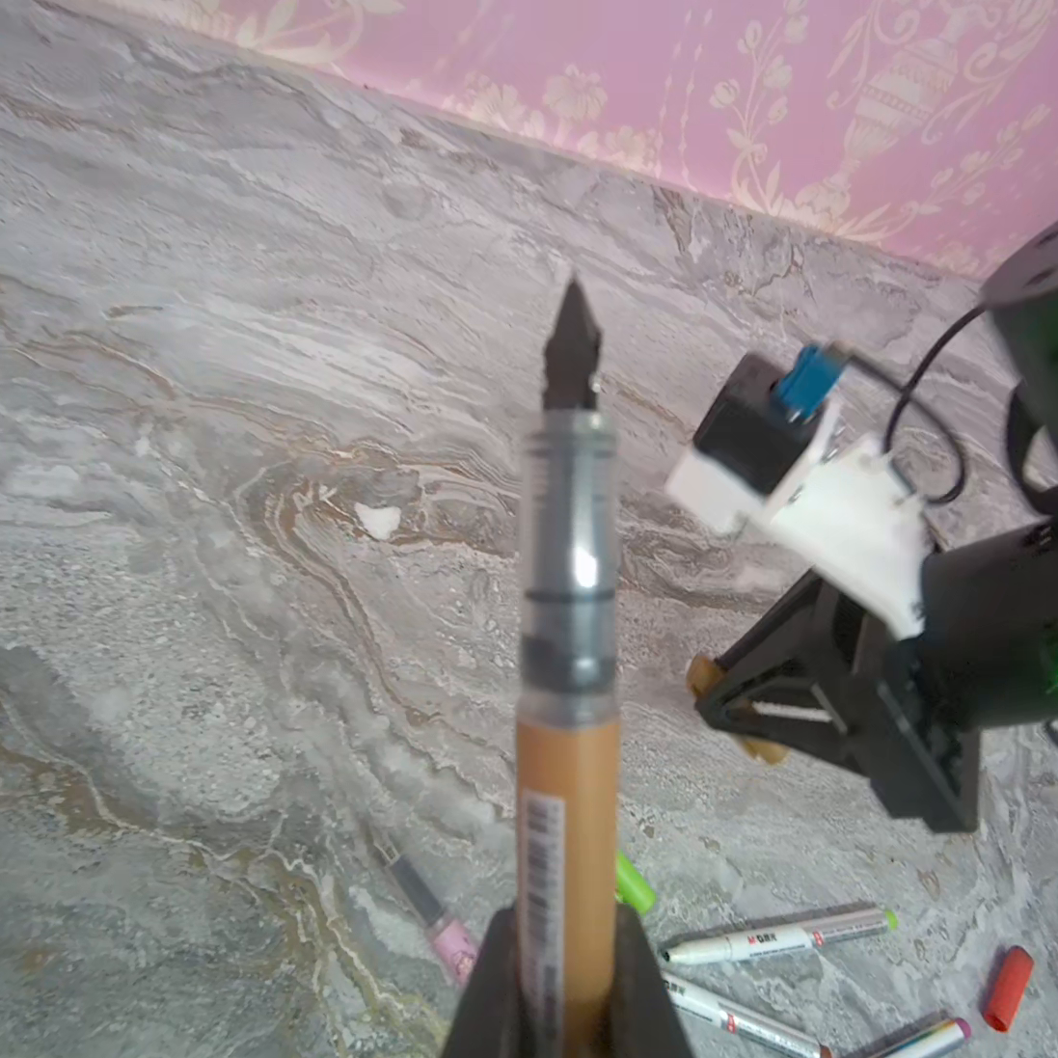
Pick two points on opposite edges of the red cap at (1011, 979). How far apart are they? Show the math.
Physical size ≈ 4.3 cm
Endpoints: (993, 1028), (1023, 949)
Size in the image = √((1023 - 993)² + (1028 - 949)²) = 85 px
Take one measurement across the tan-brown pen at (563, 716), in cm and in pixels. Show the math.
Physical size ≈ 1.1 cm
Endpoints: (517, 716), (618, 716)
Size in the image = 618 - 517 = 101 px
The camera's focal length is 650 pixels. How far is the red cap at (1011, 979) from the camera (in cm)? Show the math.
Distance from the camera = focal length × physical size / size in the image = 650 × 4.3 / 85 = 32.9 cm
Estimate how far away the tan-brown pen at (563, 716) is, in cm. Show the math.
Distance from the camera = focal length × physical size / size in the image = 650 × 1.1 / 101 = 7.1 cm
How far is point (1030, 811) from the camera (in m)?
0.403
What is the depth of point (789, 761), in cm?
34.6
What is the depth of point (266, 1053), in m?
0.212
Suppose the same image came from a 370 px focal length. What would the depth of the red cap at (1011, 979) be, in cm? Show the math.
Distance from the camera = focal length × physical size / size in the image = 370 × 4.3 / 85 = 18.7 cm
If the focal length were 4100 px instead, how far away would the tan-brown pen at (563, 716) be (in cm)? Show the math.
Distance from the camera = focal length × physical size / size in the image = 4100 × 1.1 / 101 = 44.7 cm
